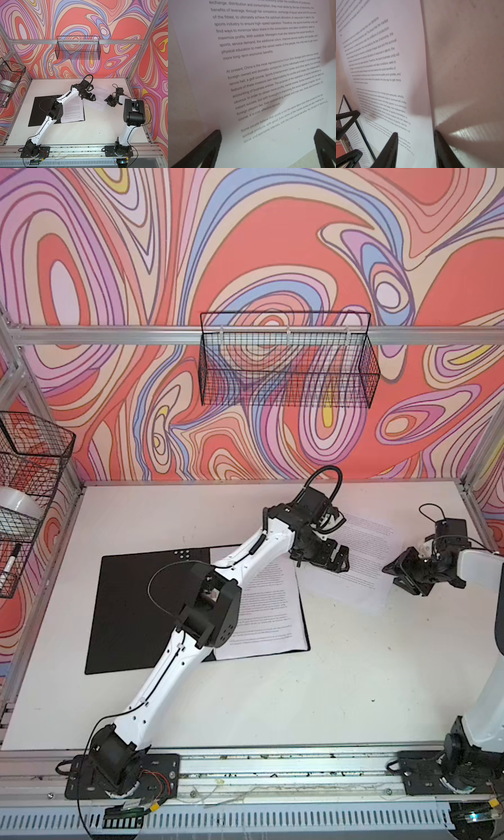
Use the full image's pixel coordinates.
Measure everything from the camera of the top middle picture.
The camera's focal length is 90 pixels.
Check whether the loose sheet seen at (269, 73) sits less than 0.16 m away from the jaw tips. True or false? true
